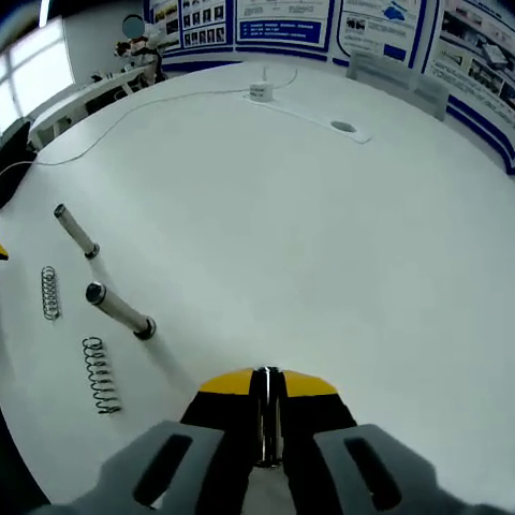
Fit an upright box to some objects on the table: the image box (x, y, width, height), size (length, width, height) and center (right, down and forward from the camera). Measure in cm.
- metal rod: [86, 282, 70, 57]; [1.5, 1.1, 5.9]; [-7.3, 3.1, 10.8] cm

